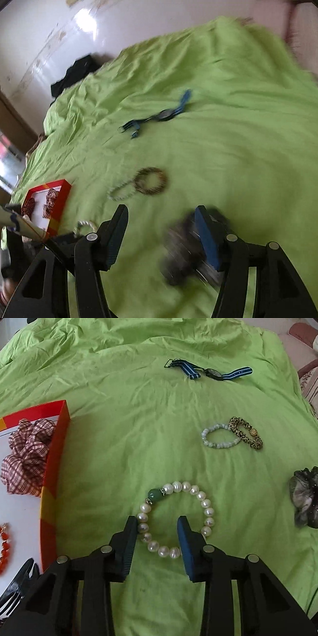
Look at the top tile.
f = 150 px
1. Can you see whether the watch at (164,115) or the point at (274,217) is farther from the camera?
The watch at (164,115)
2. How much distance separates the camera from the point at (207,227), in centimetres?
8.3 centimetres
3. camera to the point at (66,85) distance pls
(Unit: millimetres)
592 millimetres
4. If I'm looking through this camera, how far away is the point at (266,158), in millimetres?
183 millimetres
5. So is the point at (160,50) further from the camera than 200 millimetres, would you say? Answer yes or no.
Yes
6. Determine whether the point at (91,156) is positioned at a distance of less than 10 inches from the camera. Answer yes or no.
No
